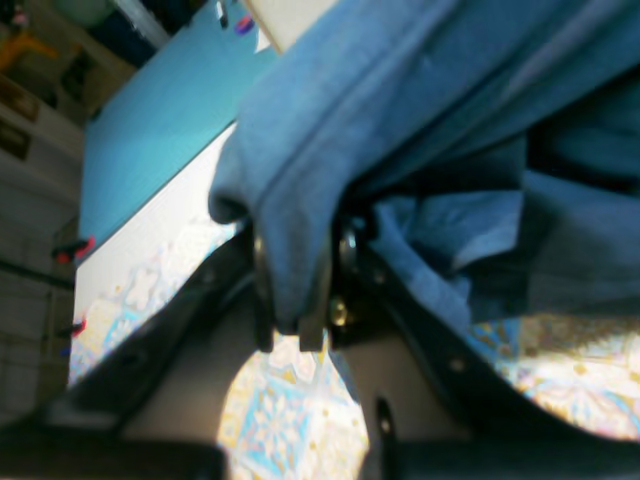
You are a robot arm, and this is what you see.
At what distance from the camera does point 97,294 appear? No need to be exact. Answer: Point 97,294 appears at a camera distance of 0.74 metres.
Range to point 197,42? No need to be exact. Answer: Point 197,42 appears at a camera distance of 1.09 metres.
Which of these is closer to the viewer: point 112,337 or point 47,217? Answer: Between point 47,217 and point 112,337, the nearer to the camera turns out to be point 112,337.
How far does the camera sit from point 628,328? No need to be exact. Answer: In camera coordinates, point 628,328 has a depth of 0.29 metres.
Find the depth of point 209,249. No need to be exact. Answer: The distance from the camera to point 209,249 is 0.59 metres.
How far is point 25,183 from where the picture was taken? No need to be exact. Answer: The distance from the camera to point 25,183 comes out to 2.18 metres.
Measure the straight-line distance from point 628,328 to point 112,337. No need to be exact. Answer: The Euclidean distance from point 628,328 to point 112,337 measures 0.72 metres.
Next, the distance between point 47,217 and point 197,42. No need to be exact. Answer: Straight-line distance, point 47,217 to point 197,42: 1.84 metres.
